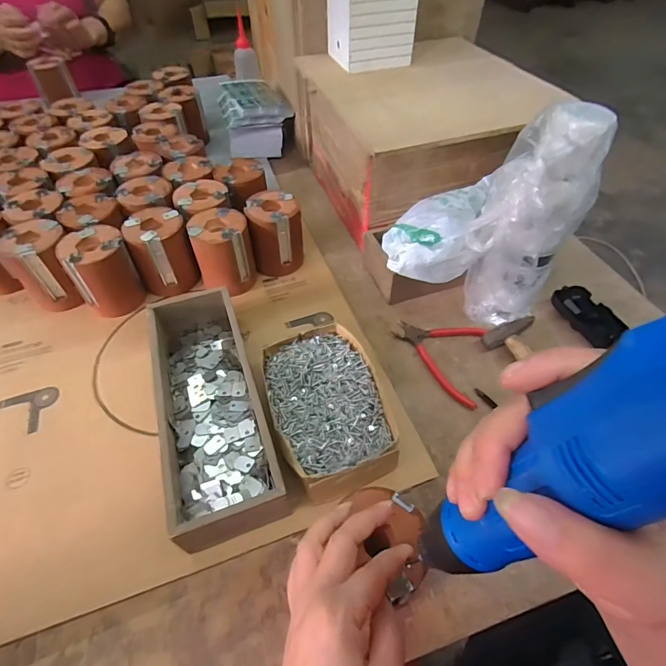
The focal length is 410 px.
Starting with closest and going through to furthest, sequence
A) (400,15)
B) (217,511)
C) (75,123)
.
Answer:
(217,511) < (400,15) < (75,123)

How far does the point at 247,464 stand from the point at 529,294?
16.59 inches

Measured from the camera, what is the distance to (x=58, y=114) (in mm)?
774

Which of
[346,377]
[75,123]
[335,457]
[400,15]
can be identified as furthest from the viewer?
[75,123]

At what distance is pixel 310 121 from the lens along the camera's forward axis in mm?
761

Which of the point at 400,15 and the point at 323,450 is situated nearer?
the point at 323,450

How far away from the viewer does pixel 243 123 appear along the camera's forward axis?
803 millimetres

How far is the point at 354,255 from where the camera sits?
26.60 inches

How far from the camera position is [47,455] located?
44.2 centimetres

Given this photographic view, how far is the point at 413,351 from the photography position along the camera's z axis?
21.29 inches

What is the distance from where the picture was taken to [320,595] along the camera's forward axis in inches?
9.37

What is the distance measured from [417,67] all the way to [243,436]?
61.9cm

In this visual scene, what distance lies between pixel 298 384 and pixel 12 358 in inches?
15.08

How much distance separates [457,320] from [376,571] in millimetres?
399

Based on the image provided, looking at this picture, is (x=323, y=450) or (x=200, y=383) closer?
(x=323, y=450)

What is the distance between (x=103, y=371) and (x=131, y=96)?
0.613m

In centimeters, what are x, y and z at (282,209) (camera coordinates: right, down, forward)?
(-7.1, -17.5, 57.8)

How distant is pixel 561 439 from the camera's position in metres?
0.135

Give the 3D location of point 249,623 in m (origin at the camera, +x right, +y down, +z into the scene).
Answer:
(-0.074, 0.256, 0.360)

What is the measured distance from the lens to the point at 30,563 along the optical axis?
0.377 meters

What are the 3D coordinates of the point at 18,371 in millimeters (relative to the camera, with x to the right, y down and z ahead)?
(-397, 48, 515)

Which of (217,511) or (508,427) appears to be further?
(217,511)

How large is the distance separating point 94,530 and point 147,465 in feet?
0.234
